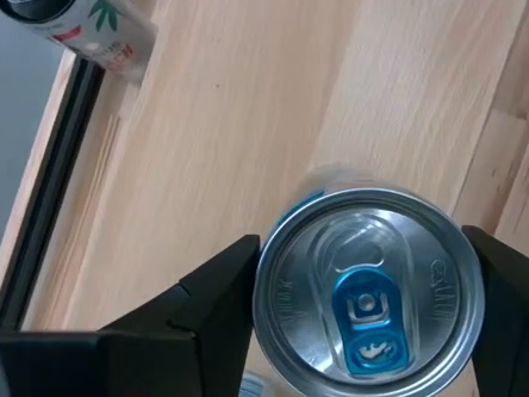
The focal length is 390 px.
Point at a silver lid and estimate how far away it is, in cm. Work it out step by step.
Position in the image: (367, 297)
Endpoints: (255, 291), (483, 291)
Size in pixels = 483 - 255 = 228 px
Actual size: about 5.0 cm
Depth = focal length * actual size / size in pixels = 390 * 5.0 / 228 = 8.6 cm
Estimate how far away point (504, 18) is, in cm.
22.0
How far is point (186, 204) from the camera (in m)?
0.227
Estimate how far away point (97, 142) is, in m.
0.371
